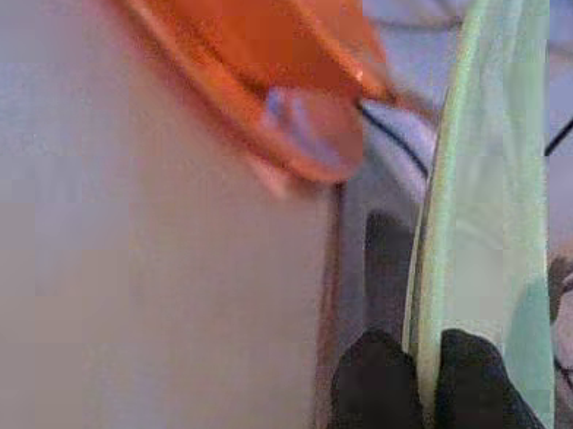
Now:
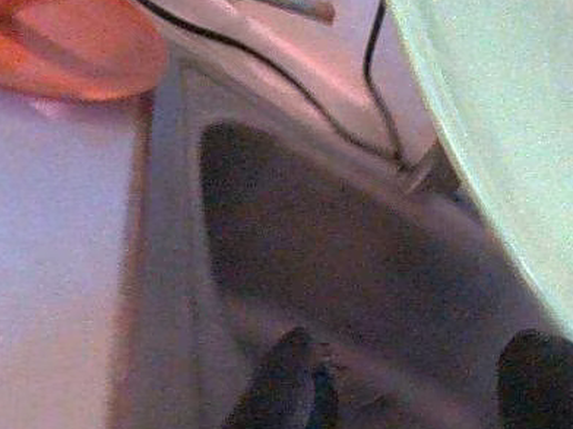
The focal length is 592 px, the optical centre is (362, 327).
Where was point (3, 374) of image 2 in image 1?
[235, 402]
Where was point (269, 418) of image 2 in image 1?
on the gripper
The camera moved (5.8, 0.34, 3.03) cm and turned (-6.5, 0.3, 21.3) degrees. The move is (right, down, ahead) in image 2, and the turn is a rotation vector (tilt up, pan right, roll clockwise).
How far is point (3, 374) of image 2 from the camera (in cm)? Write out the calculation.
In image 1: (235, 402)
Lens distortion: small
Corrected for the turn = (235, 402) rotated by (6.5, -0.3, -21.3) degrees = (257, 377)
Parallax in x = 257 − 3 = 254 px
Pixels from centre = 257 − 362 = -105 px
Depth = (focal length × move right − pixels from centre × move ahead) ÷ parallax = (592 × 5.8 − (-105) × 3.03) ÷ 254 = (3433.6 − (-318.15)) ÷ 254 = 3751.75 ÷ 254 = 14.8 cm
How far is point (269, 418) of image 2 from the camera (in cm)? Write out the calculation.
In image 1: it moves with the camera, so can't triangulate
Depth by eye ≈ 7.4 cm
